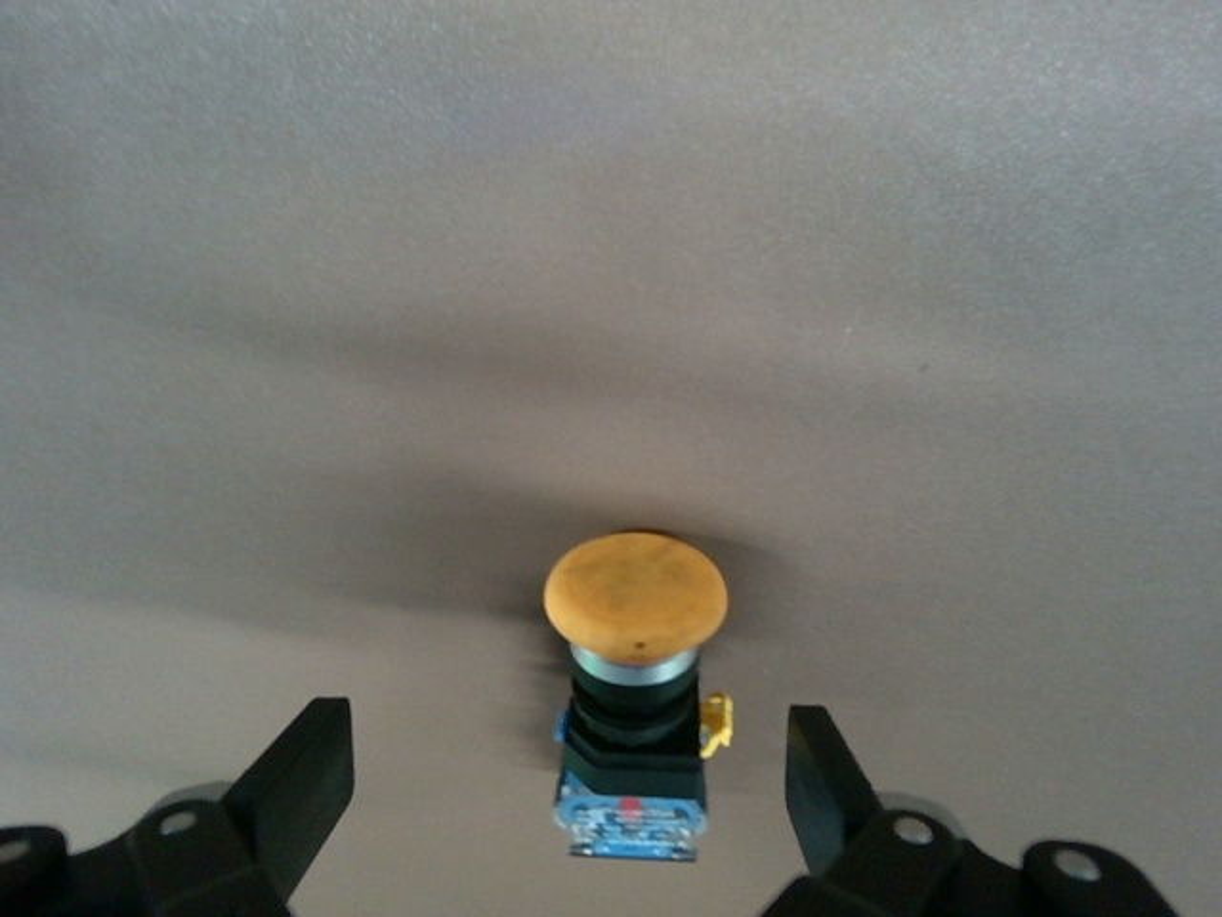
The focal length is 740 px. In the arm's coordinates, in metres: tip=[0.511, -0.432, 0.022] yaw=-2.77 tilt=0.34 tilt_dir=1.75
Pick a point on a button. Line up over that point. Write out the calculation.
Button: pixel (634, 698)
Where the gripper would land: (572, 734)
Error right in the image ≈ 0.015 m
Error up in the image ≈ 0.017 m
Image right, in the arm's axes = (cos(yaw), sin(yaw)) = (cos(-2.77), sin(-2.77)) = (-0.932, -0.363)
Image up, in the arm's axes = (-sin(yaw), cos(yaw)) = (0.363, -0.932)
Move = error right × image right + error up × image up = 0.015 × (-0.932, -0.363) + 0.017 × (0.363, -0.932) = (-0.008, -0.021) m
New position = tip + move = (0.511, -0.432) + (-0.008, -0.021) = (0.503, -0.453) m
Distance to move = √((-0.008)² + (-0.021)²) = 0.022 m
Lined up to begin with (within 0.02 m)? 0.022 ≥ 0.02, so no
